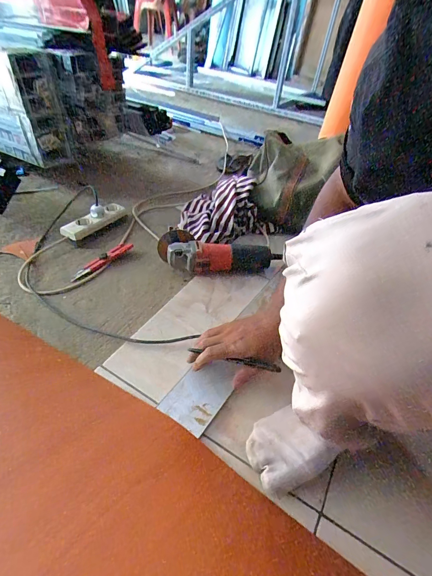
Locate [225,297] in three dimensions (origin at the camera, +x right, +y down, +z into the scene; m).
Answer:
(0.022, 0.022, 0.699)

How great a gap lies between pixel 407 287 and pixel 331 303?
0.113 ft

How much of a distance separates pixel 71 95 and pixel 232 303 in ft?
2.318

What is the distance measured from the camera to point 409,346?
140 millimetres

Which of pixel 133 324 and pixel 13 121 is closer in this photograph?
pixel 133 324

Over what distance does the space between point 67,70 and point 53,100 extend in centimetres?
10.9

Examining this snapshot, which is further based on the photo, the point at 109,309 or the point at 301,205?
the point at 301,205

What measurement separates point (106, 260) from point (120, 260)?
33mm

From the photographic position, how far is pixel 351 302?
0.155 meters

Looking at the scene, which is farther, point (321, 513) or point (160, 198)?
point (160, 198)

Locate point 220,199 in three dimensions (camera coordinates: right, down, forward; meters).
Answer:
(0.014, -0.250, 0.879)

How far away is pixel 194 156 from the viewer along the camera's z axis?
1.430m

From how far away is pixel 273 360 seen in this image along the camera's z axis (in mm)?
475

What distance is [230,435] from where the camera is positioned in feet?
1.549

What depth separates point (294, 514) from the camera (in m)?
0.411

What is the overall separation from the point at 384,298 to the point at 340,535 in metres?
0.424

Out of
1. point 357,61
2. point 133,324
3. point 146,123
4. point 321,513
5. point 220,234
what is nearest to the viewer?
point 321,513

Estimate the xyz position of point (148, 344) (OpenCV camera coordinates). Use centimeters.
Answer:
(-12.3, 10.3, 56.9)

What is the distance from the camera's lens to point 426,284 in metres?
0.137

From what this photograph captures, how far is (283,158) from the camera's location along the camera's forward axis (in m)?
0.944

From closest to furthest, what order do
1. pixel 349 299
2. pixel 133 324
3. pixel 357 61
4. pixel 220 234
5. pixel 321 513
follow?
pixel 349 299 < pixel 321 513 < pixel 133 324 < pixel 220 234 < pixel 357 61

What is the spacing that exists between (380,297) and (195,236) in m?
0.664

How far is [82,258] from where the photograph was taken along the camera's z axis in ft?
2.507
